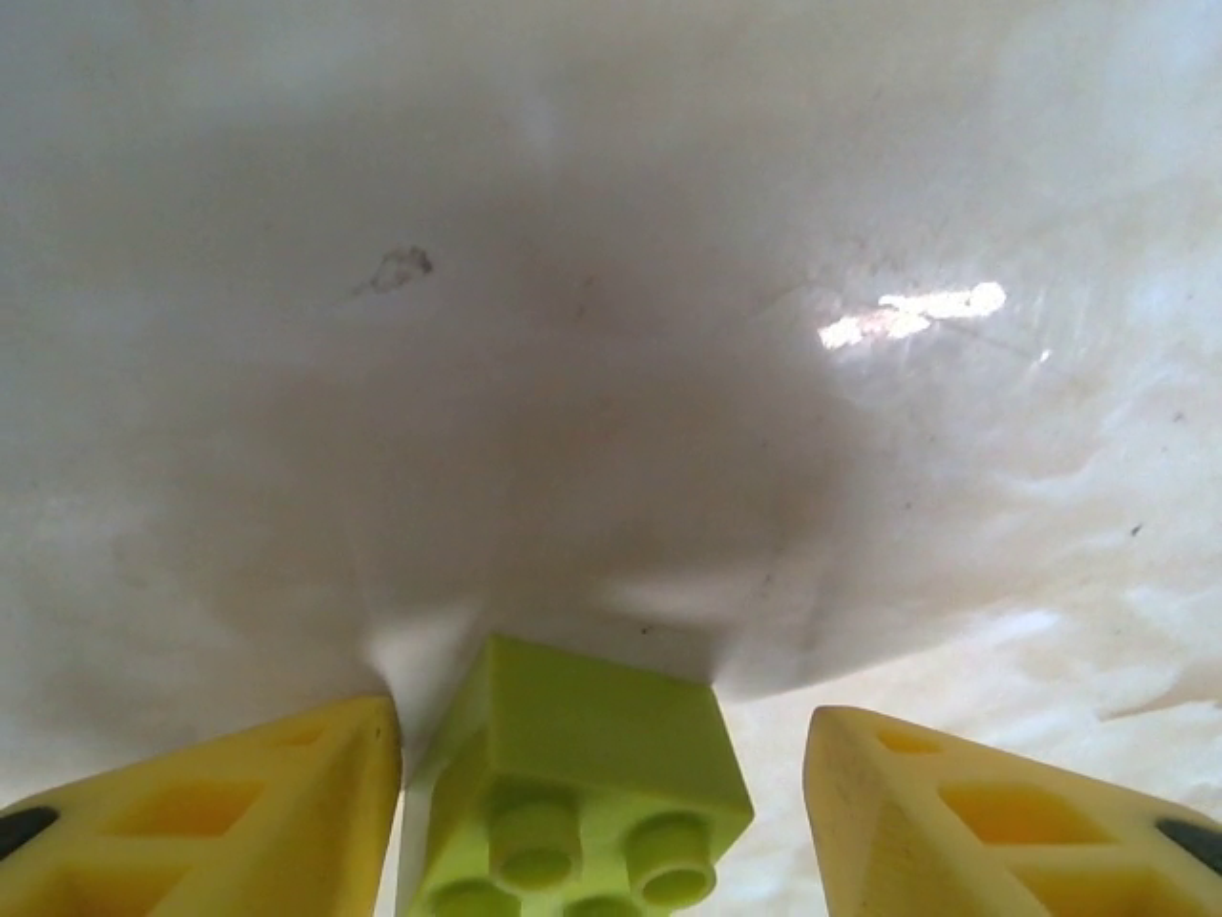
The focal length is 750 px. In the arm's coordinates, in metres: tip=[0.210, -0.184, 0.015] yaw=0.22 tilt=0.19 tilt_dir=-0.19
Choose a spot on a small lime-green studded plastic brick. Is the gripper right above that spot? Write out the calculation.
Small lime-green studded plastic brick: pixel (573, 717)
Where the gripper would land: (604, 739)
Error right in the picture ≈ -0.004 m
Error up in the picture ≈ 0.010 m
Picture right, in the arm's axes = (cos(yaw), sin(yaw)) = (cos(0.22), sin(0.22)) = (0.976, 0.218)
Picture up, in the arm's axes = (-sin(yaw), cos(yaw)) = (-0.218, 0.976)
Move = error right · picture right + error up · picture up = -0.004 · (0.976, 0.218) + 0.010 · (-0.218, 0.976) = (-0.006, 0.009) m
Goal = tip + move = (0.210, -0.184) + (-0.006, 0.009) = (0.204, -0.175) m
Length of the move = √((-0.006)² + 0.009²) = 0.011 m
Lined up (within 0.02 m)? 0.011 < 0.02, so yes
